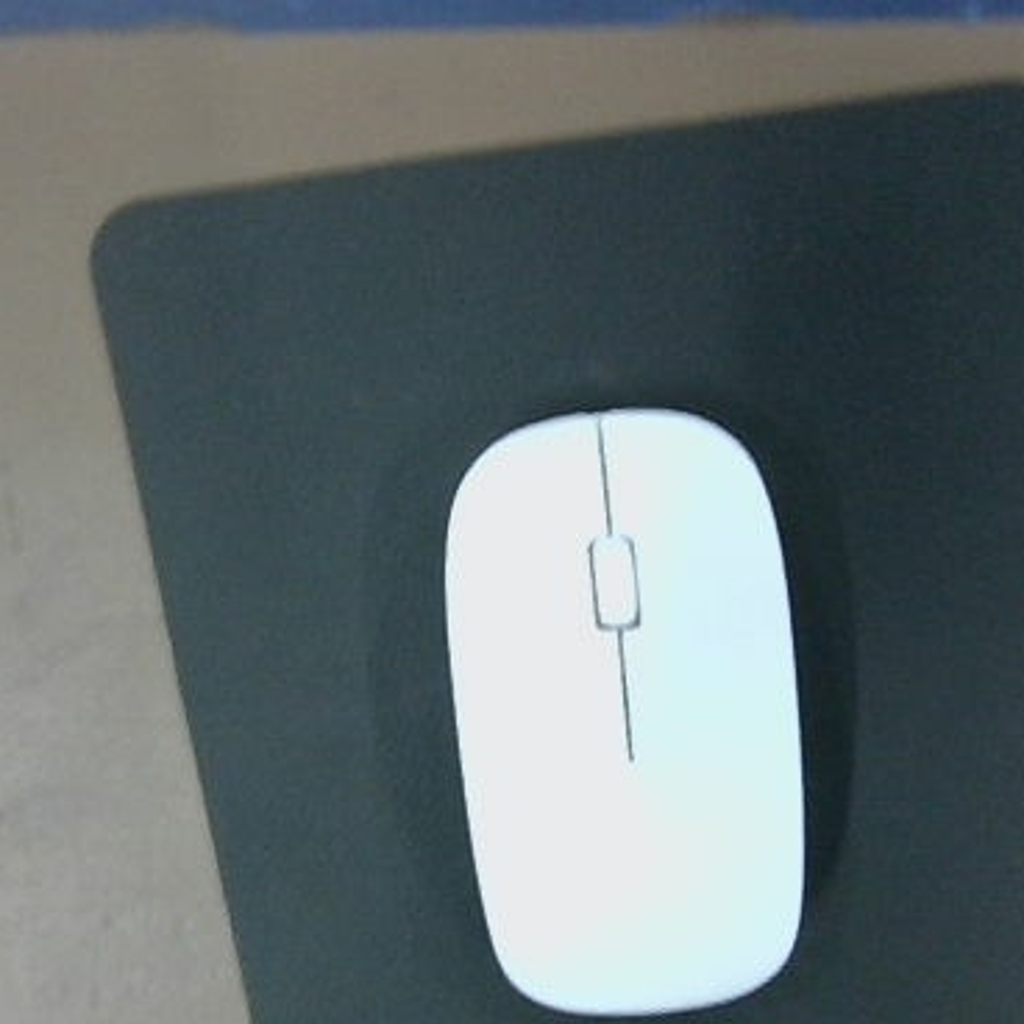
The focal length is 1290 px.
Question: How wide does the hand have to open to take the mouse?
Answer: ~6.0 cm.

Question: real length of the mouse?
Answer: ~11.3 cm.

